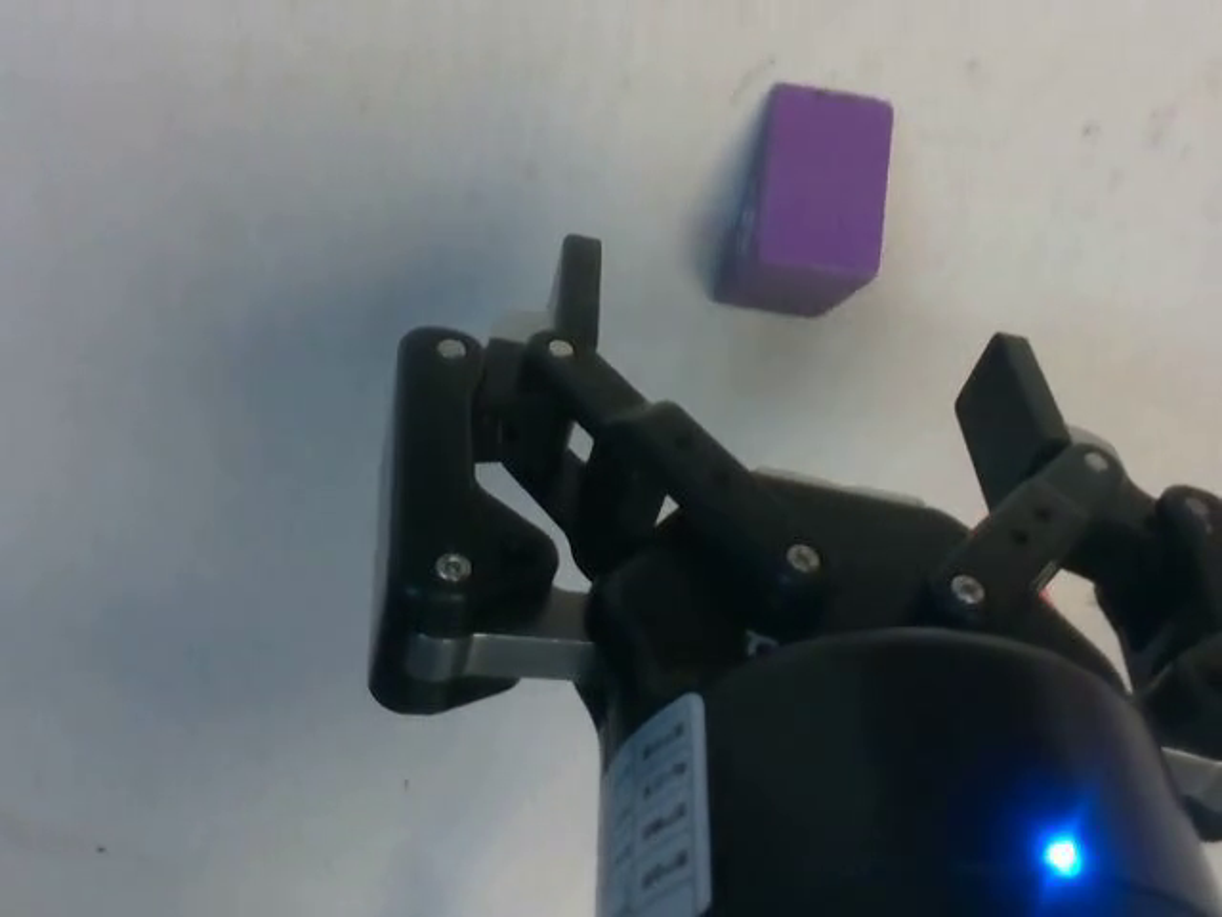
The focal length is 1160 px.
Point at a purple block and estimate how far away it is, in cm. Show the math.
Pixel: (804, 249)
Endpoints: (792, 311), (828, 93)
Apparent span = √((828 − 792)² + (311 − 93)²) = 221 px
True span ≈ 5.3 cm
Distance = focal length × true span / apparent span = 1160 × 5.3 / 221 = 27.8 cm
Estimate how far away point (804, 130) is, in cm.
26.1
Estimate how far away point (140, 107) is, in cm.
26.6
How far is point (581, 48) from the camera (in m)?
0.258
